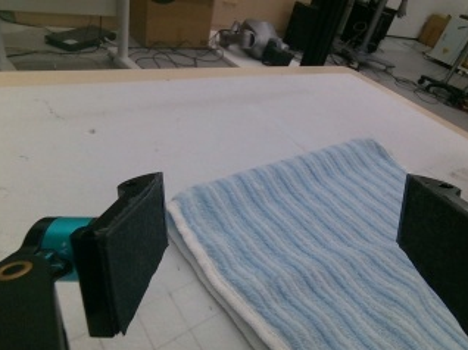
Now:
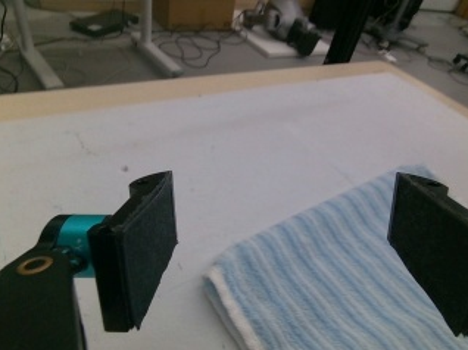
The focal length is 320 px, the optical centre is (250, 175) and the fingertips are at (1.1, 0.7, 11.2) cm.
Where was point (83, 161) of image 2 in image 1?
[51, 122]
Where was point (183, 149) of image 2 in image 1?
[149, 119]
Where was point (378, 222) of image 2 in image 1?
[330, 181]
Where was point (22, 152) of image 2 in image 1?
out of view
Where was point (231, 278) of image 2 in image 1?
[187, 212]
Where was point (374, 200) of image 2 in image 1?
[326, 162]
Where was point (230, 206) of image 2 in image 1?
[190, 160]
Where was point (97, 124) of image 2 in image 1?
[67, 96]
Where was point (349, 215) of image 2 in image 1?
[301, 171]
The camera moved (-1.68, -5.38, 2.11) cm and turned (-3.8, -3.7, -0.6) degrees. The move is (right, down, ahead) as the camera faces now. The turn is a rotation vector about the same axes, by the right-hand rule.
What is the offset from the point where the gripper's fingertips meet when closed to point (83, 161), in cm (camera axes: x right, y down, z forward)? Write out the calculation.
Match in image 1: (51, 122)
Lens distortion: small
Without the rotation = (51, 122) rotated by (3.8, 3.7, 0.6) degrees = (77, 100)
Disparity in y = 100 - 161 = -61 px
Pixels from centre = 100 - 175 = -75 px
Depth = (focal length * move down - pixels from centre * move ahead) / disparity = (320 * (-5.38) - (-75) * 2.11) / (-61) = (-1721.6 - (-158.25)) / (-61) = -1563.35 / (-61) = 25.6 cm
Right of the camera: about -13.5 cm
Down from the camera: about -1.2 cm
From the fingertips = (right, down, depth) - fingertips = (-13.5, -1.2, 25.6) - (1.1, 0.7, 11.2) = (-14.6, -1.9, 14.4) cm
Between the fingers? no
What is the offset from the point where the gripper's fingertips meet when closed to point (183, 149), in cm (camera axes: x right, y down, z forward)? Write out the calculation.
Match in image 1: (149, 119)
Lens distortion: small
Without the rotation = (149, 119) rotated by (3.8, 3.7, 0.6) degrees = (171, 97)
Disparity in y = 97 - 149 = -52 px
Pixels from centre = 97 - 175 = -78 px
Depth = (focal length * move down - pixels from centre * move ahead) / disparity = (320 * (-5.38) - (-78) * 2.11) / (-52) = (-1721.6 - (-164.58)) / (-52) = -1557.02 / (-52) = 29.9 cm
Right of the camera = (x - centre x) * depth / focal length = (183 - 250) * 29.9 / 320 = -6.3 cm
Down from the camera = (y - centre y) * depth / focal length = (149 - 175) * 29.9 / 320 = -2.4 cm
From the fingertips = (right, down, depth) - fingertips = (-6.3, -2.4, 29.9) - (1.1, 0.7, 11.2) = (-7.4, -3.1, 18.7) cm
Between the fingers? no
